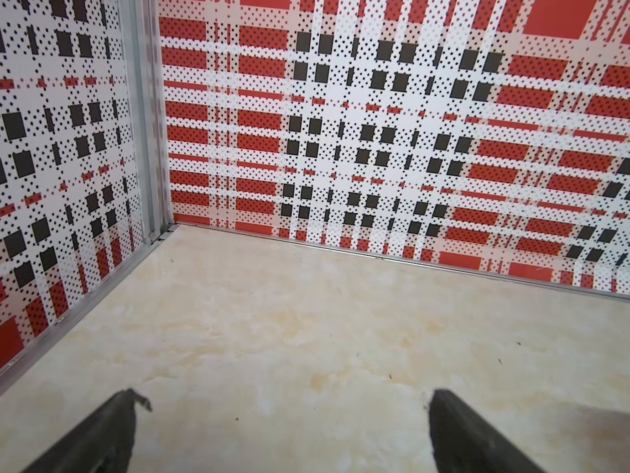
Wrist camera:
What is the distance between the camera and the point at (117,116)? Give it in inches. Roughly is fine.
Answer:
15 inches
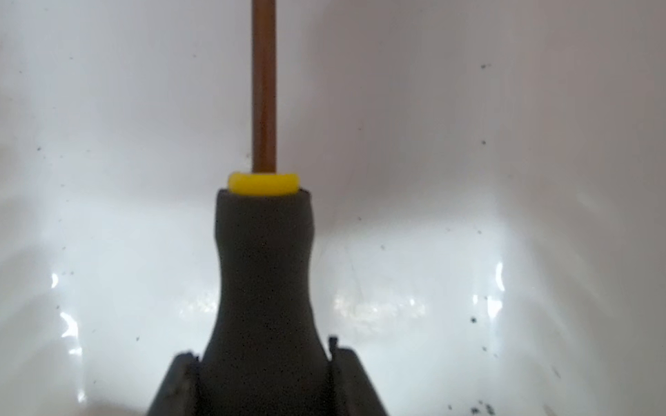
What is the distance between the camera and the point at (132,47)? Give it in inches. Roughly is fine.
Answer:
4 inches
